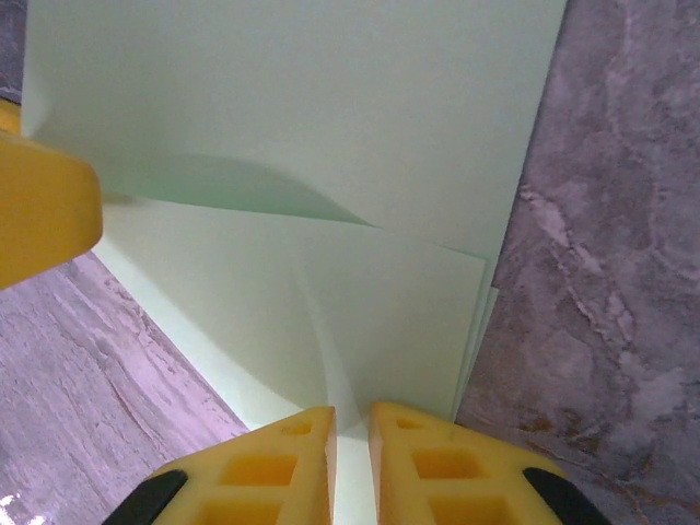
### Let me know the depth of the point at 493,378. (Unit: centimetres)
The point at 493,378 sits about 7.9 centimetres away.

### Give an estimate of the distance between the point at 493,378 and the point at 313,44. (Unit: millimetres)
The distance is about 71 millimetres.

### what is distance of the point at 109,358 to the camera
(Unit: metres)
The depth is 0.143 metres.

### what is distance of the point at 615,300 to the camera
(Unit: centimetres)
That's 6.6 centimetres.

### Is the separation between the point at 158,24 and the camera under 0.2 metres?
Yes

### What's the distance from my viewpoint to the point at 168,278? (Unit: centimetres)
The camera is 11.4 centimetres from the point at 168,278.

